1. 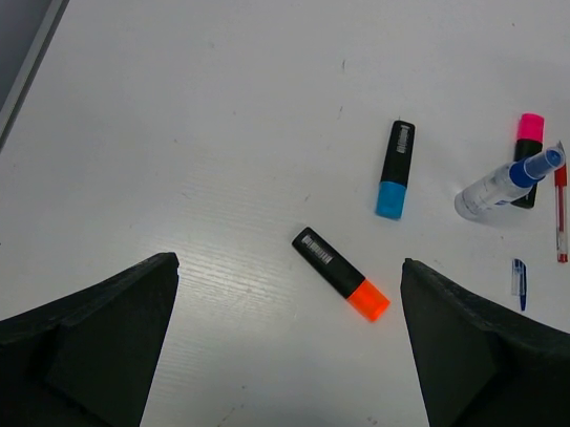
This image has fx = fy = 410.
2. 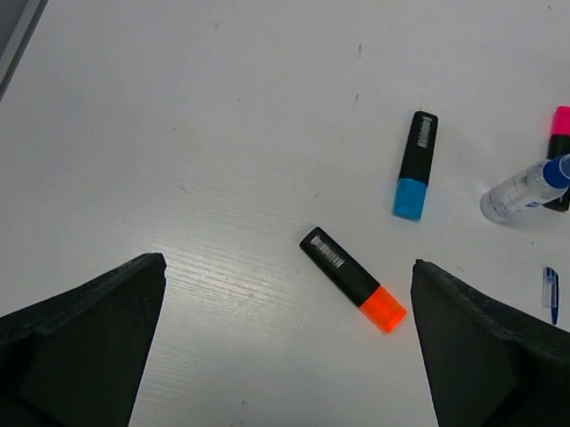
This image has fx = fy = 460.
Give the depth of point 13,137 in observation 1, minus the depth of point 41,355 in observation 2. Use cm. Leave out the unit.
31.3
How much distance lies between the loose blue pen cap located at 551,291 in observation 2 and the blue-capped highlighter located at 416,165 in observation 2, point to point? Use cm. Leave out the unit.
16.7
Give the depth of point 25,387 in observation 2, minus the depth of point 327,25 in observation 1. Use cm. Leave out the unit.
-38.0
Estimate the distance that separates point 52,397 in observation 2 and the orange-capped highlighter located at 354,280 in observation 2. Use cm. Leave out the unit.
30.4
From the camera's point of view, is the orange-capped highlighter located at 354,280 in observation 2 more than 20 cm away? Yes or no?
yes
